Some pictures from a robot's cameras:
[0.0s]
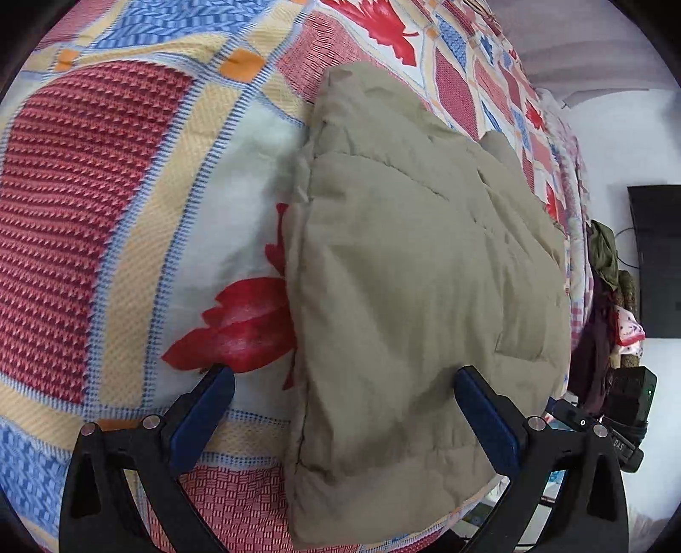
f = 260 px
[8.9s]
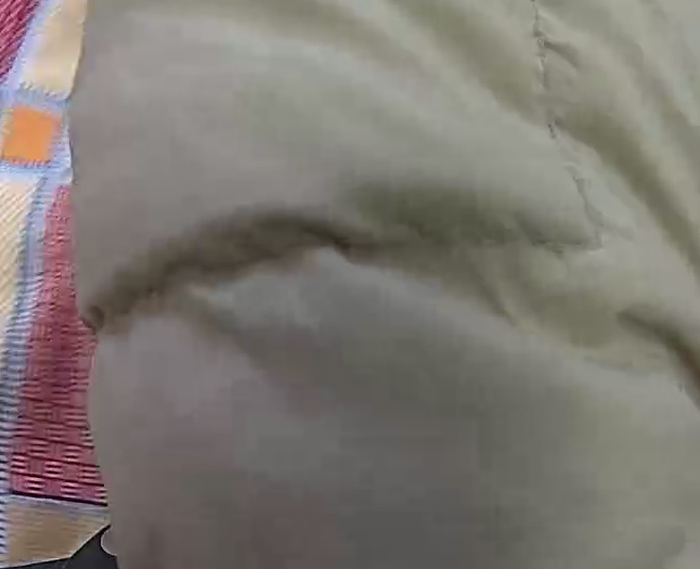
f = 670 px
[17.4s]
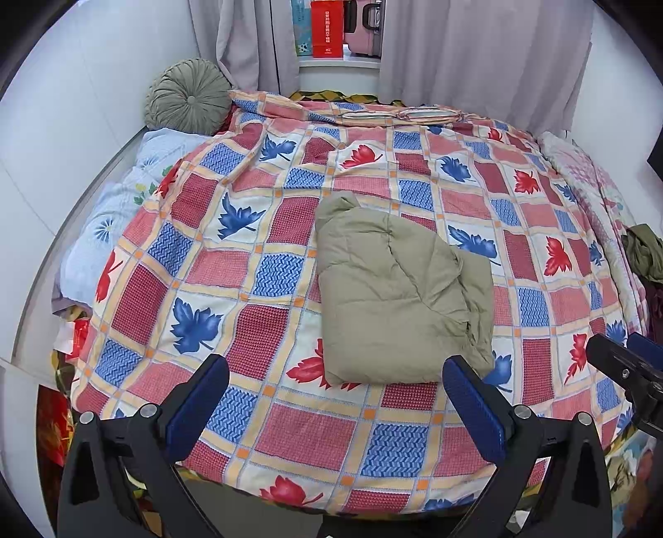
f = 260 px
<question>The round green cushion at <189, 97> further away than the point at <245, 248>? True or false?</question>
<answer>true</answer>
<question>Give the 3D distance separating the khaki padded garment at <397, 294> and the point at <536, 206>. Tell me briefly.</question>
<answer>It's about 26 inches.</answer>
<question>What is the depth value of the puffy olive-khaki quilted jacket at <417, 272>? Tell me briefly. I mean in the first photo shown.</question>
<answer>Its depth is about 4 inches.</answer>
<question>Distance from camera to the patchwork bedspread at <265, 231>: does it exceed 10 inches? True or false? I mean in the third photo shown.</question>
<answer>true</answer>
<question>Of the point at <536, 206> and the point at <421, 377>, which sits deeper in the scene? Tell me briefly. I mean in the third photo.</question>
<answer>The point at <536, 206> is further away.</answer>
